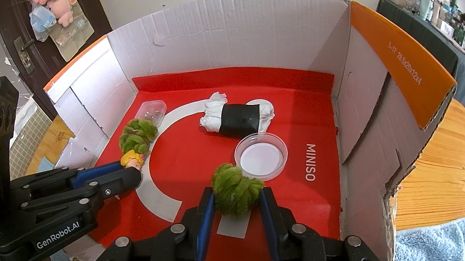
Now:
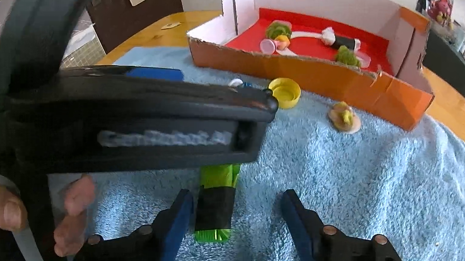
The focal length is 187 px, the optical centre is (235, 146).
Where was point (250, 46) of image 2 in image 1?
hidden
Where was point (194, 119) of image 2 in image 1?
moved
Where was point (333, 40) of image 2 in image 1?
[218, 124]
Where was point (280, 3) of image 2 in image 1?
[151, 65]
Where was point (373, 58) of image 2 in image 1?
[303, 129]
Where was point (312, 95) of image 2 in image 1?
out of view
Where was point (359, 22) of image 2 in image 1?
[274, 57]
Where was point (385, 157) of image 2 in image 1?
out of view
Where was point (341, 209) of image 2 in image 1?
out of view
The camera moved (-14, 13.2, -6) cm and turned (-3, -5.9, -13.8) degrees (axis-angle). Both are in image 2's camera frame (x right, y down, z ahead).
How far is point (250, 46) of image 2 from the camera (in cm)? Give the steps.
Same point in image 1: hidden, so can't triangulate
Depth: about 24.0 cm
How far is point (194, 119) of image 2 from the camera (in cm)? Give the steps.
Same point in image 1: it moved, so can't triangulate
Depth: about 4.8 cm
